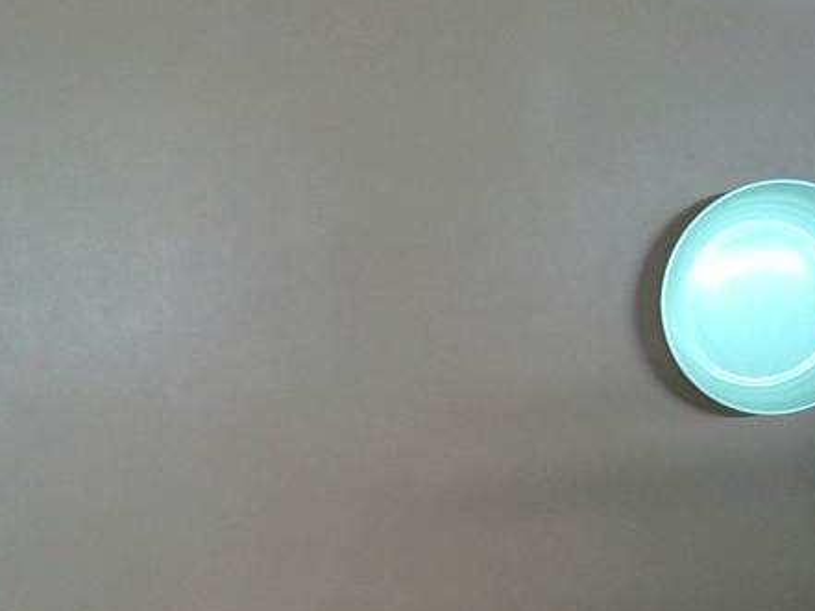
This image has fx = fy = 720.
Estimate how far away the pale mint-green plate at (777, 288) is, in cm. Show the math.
Physical size ≈ 19.7 cm
Edges: (777, 179), (777, 412)
Size in the image = 412 − 179 = 233 px
Distance = focal length × physical size ÷ size in the image = 720 × 19.7 ÷ 233 = 60.9 cm
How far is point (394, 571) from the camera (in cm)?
65.1
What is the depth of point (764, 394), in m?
0.622
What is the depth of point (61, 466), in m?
0.640
